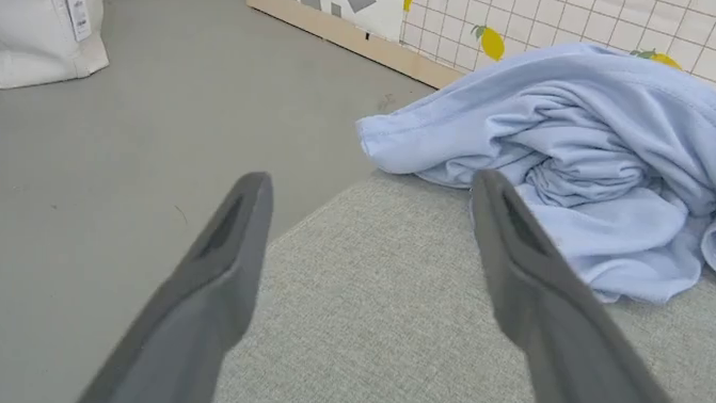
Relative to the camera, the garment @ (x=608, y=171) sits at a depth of 30.2 cm.
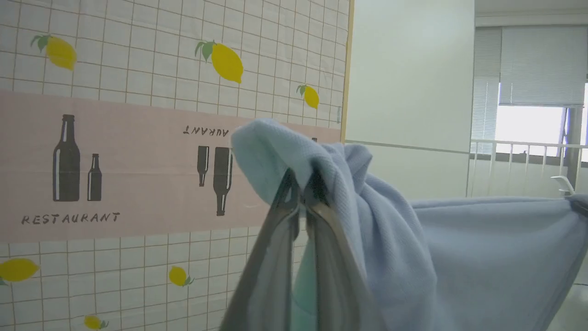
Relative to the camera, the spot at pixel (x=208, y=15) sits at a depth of 60.9 cm.
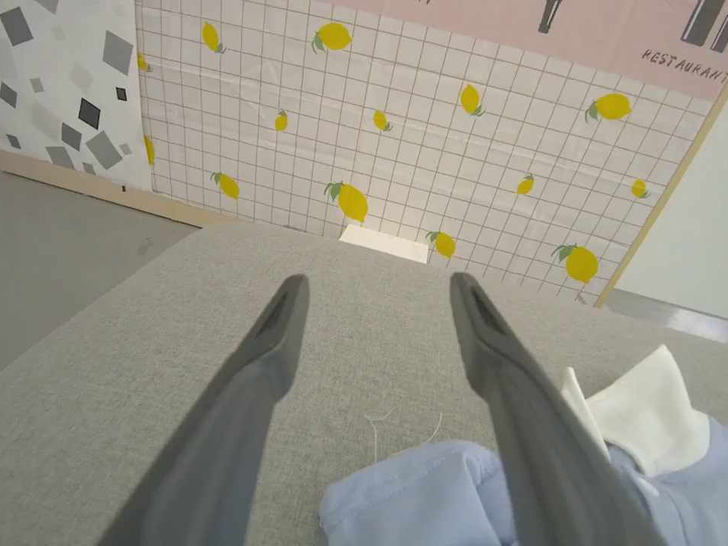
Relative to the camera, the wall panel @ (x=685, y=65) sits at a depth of 68.2 cm.
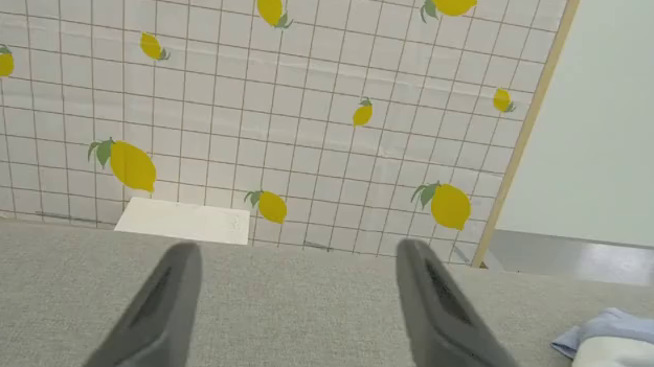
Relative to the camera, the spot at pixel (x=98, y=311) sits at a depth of 31.7 cm.
